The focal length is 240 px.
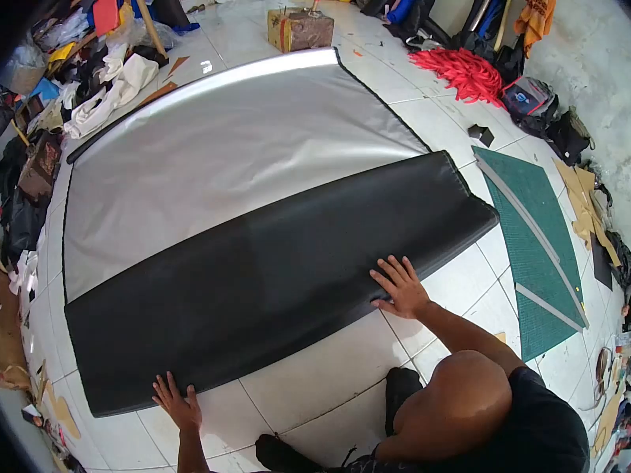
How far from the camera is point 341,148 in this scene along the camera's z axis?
0.760 meters

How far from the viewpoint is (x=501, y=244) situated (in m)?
0.670

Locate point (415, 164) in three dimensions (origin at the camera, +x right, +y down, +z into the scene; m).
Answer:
(0.334, -0.248, 0.746)

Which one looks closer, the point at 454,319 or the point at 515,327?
the point at 454,319

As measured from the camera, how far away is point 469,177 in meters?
0.747

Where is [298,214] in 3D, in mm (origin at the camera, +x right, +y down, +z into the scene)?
(-45, -56, 626)

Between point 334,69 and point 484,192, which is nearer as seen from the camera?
point 484,192

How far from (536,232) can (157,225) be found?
4.649ft

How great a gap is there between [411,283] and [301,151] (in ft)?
1.684

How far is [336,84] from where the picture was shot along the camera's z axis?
0.884 meters

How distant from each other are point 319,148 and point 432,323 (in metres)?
0.609

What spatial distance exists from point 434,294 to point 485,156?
2.309ft

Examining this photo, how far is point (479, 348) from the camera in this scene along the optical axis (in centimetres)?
32.0

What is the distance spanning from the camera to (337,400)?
1.610 feet

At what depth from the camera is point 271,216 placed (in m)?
0.636

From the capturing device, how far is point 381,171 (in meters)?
0.710

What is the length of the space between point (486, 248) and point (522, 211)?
33.6 cm

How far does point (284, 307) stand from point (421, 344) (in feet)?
1.194

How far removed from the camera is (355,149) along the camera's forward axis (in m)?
0.765

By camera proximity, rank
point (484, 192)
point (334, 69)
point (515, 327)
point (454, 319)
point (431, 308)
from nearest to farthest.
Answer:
point (454, 319) → point (431, 308) → point (515, 327) → point (484, 192) → point (334, 69)

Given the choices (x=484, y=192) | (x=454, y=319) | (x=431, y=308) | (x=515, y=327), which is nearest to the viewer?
(x=454, y=319)

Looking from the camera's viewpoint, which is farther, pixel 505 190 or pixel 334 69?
pixel 334 69

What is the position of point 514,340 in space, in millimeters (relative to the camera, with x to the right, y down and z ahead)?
(641, 338, 533)
